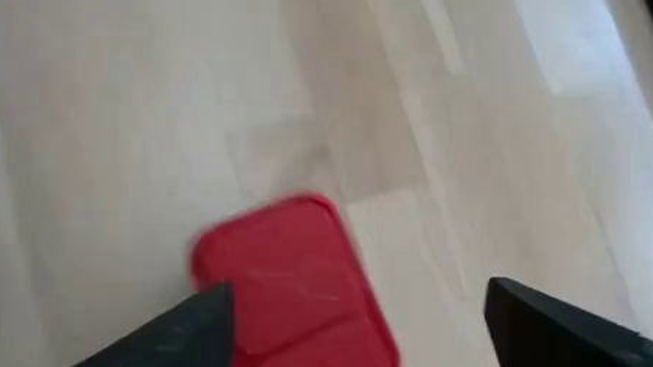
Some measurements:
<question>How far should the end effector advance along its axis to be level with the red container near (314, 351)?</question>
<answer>0.02 m</answer>
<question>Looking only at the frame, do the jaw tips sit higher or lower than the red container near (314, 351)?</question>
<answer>higher</answer>
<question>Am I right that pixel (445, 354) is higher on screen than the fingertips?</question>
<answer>no</answer>
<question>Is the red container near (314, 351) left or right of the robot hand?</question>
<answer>left</answer>
